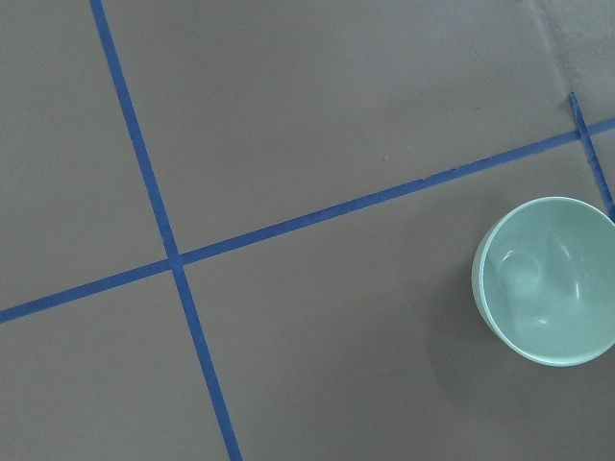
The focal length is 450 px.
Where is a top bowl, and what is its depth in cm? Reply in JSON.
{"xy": [543, 269], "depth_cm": 40.6}
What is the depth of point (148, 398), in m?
0.377
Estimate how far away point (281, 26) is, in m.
0.412
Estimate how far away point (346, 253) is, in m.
0.402
